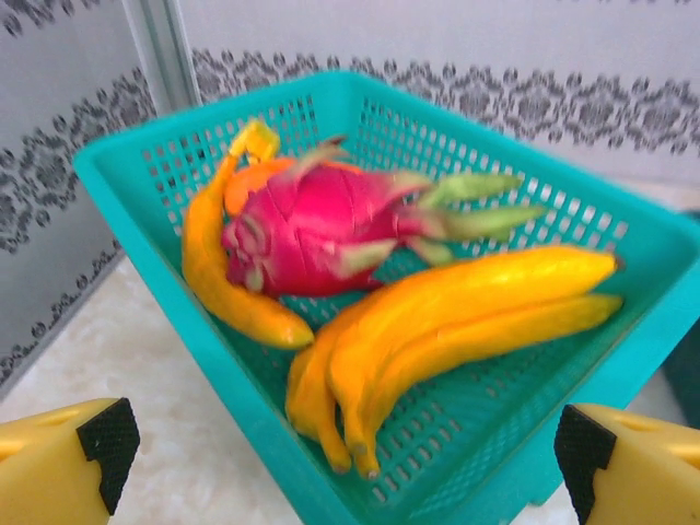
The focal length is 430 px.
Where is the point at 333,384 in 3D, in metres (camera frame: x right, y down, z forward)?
(-0.005, 0.061, 0.224)

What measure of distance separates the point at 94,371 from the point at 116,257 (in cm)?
17.6

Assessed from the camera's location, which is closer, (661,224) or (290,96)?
(661,224)

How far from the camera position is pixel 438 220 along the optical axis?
1.018 feet

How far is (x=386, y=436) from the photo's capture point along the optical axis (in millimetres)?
257

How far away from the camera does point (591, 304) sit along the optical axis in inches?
10.08

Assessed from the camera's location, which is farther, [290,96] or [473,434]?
[290,96]

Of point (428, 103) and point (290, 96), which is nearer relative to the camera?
point (428, 103)

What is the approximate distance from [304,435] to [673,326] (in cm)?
18.4

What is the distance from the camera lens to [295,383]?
9.72 inches

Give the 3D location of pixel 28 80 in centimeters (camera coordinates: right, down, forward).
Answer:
(-24.4, -14.5, 33.1)

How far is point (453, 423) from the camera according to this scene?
26.2cm

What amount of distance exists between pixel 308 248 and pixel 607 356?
0.172 meters

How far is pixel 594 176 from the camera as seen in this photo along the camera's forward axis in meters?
0.279

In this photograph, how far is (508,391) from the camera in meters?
0.273

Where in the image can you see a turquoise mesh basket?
(131, 164)

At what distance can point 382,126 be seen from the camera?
40.3 centimetres

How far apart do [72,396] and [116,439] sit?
246mm
